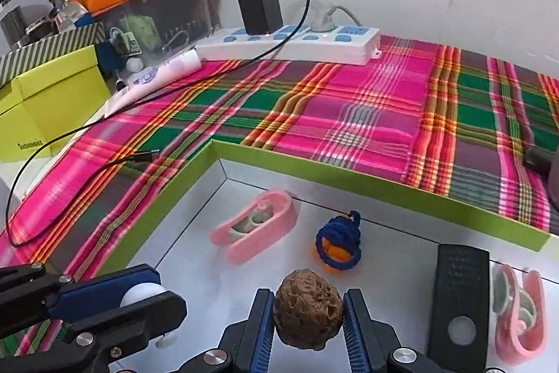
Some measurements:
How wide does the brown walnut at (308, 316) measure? 2.7 cm
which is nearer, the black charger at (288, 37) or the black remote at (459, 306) the black remote
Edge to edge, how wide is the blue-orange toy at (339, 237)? 2.3 cm
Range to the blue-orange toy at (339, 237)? 15.0 cm
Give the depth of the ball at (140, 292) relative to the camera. 11.7 cm
